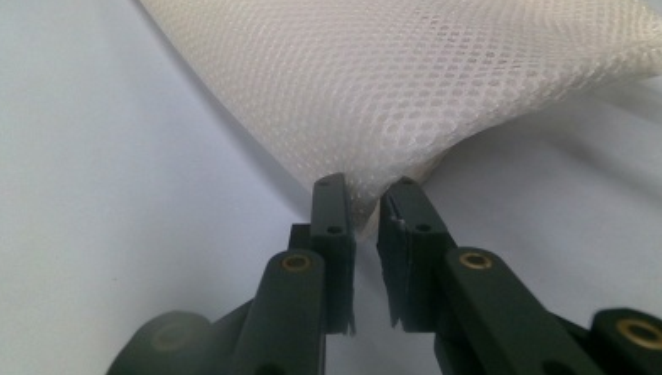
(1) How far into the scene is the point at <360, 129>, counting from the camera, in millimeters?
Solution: 114 mm.
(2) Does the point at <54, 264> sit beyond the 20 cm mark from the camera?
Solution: No.
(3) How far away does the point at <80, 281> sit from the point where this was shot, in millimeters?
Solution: 132 mm.
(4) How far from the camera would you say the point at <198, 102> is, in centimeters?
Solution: 17.9 cm.
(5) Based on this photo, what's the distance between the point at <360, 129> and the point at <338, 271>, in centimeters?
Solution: 5.1 cm.
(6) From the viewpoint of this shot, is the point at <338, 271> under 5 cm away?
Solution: No.
